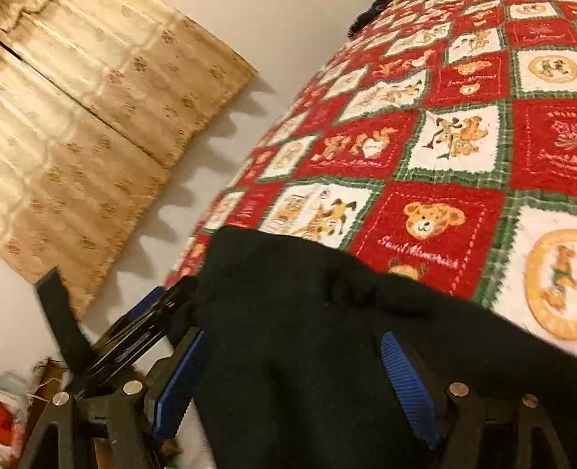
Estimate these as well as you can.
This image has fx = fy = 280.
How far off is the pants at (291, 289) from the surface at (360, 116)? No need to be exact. roughly 0.22 metres
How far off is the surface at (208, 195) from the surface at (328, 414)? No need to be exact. roughly 1.34 metres
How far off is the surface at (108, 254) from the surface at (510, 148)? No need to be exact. roughly 1.38 metres
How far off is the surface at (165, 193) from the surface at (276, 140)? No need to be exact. roughly 0.96 metres
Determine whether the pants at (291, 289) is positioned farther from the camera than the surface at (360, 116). no
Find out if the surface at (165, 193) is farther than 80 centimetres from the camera yes
